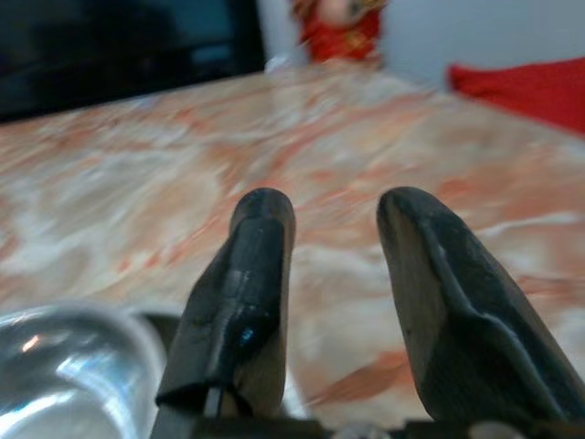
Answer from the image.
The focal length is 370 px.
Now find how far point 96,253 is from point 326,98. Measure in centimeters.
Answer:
44.4 centimetres or so.
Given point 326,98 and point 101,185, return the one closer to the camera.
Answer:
That's point 101,185.
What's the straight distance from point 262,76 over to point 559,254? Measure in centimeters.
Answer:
78.1 centimetres or so.
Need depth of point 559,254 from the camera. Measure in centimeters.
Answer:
Roughly 21.7 centimetres.
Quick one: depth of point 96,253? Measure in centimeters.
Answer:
Maybe 29.2 centimetres.
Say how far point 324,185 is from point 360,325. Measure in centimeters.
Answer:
Roughly 16.6 centimetres.
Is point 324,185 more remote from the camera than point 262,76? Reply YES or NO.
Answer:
NO.
